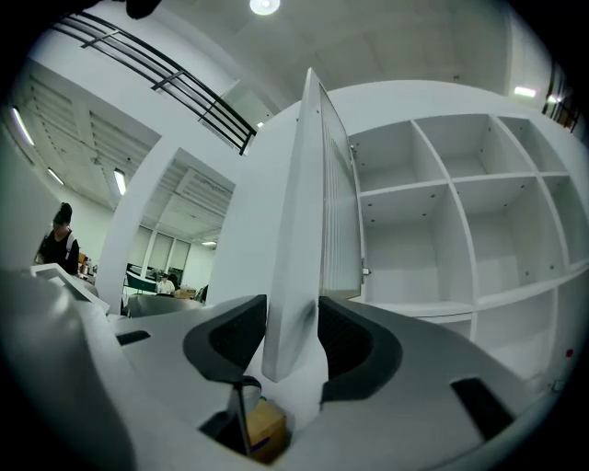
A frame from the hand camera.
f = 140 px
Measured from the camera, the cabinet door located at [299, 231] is 10.7 cm away.
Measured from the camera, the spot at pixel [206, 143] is 127.4 cm away.
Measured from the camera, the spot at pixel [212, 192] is 208.6 cm away.
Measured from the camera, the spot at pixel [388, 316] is 5.5 cm away.
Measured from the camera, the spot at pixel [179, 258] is 493.9 cm away.
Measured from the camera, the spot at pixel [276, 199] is 99.1 cm away.
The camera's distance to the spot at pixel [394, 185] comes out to 54.0 cm.
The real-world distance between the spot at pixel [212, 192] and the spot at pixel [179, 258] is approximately 491.7 cm.
